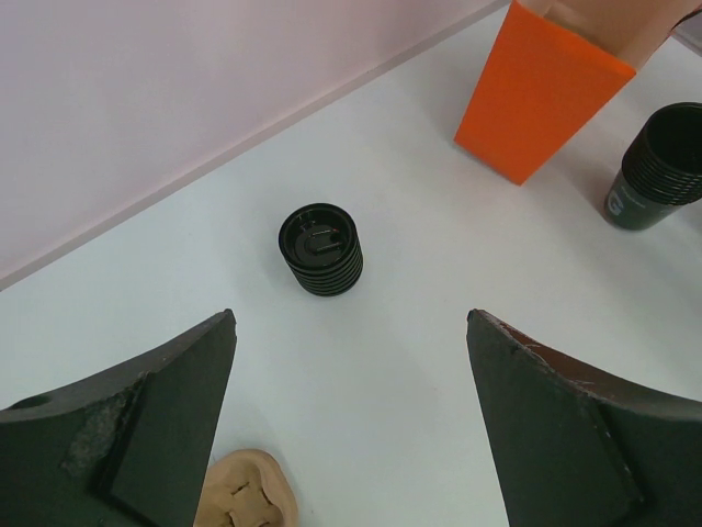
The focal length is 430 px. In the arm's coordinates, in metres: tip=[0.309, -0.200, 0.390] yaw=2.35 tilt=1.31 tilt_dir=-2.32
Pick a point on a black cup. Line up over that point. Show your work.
Black cup: pixel (659, 180)
Where the gripper would land: (401, 416)
Offset right in the picture ≈ 0.275 m
Offset up in the picture ≈ 0.209 m
Picture right, in the arm's axes = (cos(yaw), sin(yaw)) = (cos(2.35), sin(2.35)) = (-0.703, 0.711)
Picture up, in the arm's axes = (-sin(yaw), cos(yaw)) = (-0.711, -0.703)
Move = offset right · picture right + offset up · picture up = 0.275 · (-0.703, 0.711) + 0.209 · (-0.711, -0.703) = (-0.342, 0.049) m
Goal = tip + move = (0.309, -0.200) + (-0.342, 0.049) = (-0.033, -0.151) m
Distance to move = √((-0.342)² + 0.049²) = 0.345 m
Lined up before the move (within 0.02 m)? 0.345 ≥ 0.02, so no
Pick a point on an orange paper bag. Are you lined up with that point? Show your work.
Orange paper bag: pixel (546, 79)
Where the gripper would land: (401, 416)
Offset right in the picture ≈ 0.168 m
Offset up in the picture ≈ 0.299 m
Picture right, in the arm's axes = (cos(yaw), sin(yaw)) = (cos(2.35), sin(2.35)) = (-0.703, 0.711)
Picture up, in the arm's axes = (-sin(yaw), cos(yaw)) = (-0.711, -0.703)
Move = offset right · picture right + offset up · picture up = 0.168 · (-0.703, 0.711) + 0.299 · (-0.711, -0.703) = (-0.331, -0.091) m
Goal = tip + move = (0.309, -0.200) + (-0.331, -0.091) = (-0.022, -0.291) m
Distance to move = √((-0.331)² + (-0.091)²) = 0.343 m
Lined up (within 0.02 m)? 0.343 ≥ 0.02, so no
